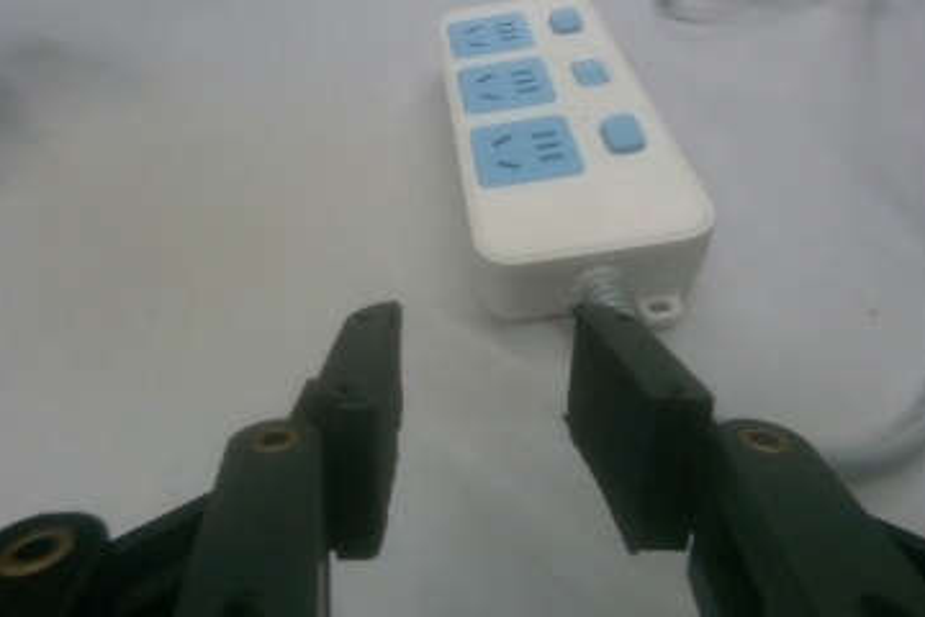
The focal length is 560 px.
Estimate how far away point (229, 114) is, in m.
0.28
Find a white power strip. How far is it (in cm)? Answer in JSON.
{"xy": [584, 194], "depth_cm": 17.1}
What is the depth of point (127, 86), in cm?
31.1
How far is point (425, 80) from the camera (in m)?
0.28
